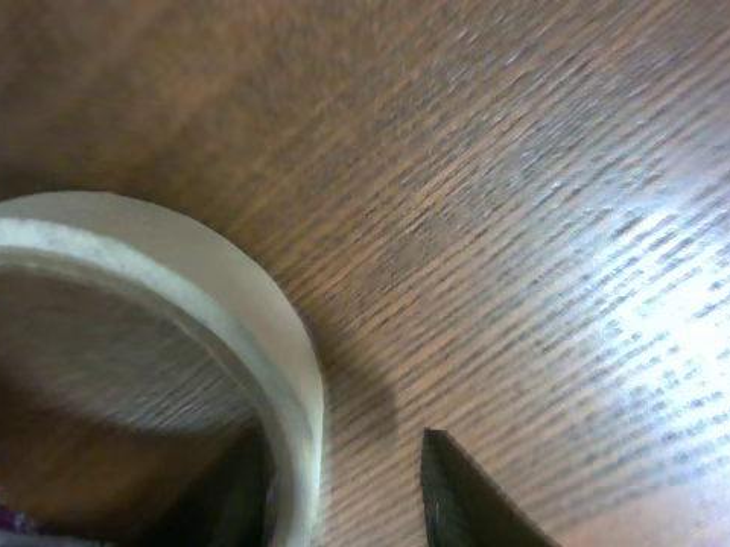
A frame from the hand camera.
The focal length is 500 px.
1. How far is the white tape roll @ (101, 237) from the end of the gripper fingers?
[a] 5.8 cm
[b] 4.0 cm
a
